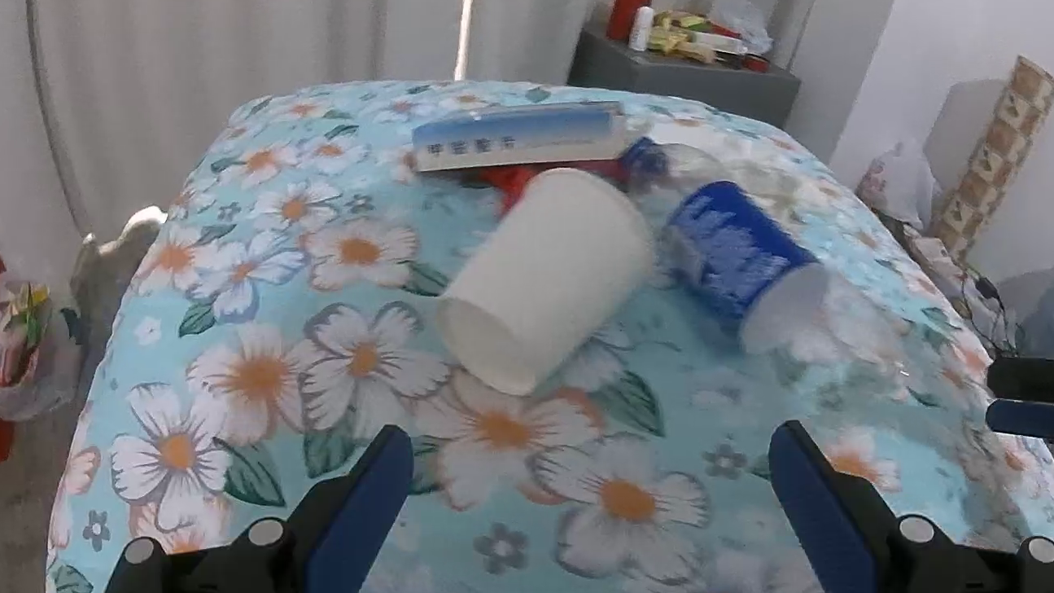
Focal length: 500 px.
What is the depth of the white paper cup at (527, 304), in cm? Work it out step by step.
Real size ≈ 9.9 cm
Edges: (471, 373), (619, 192)
Apparent size = √((619 - 471)² + (373 - 192)²) = 234 px
Distance from the camera = focal length × real size / apparent size = 500 × 9.9 / 234 = 21.2 cm
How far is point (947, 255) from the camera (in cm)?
126.8
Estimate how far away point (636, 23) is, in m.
0.991
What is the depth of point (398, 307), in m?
0.228
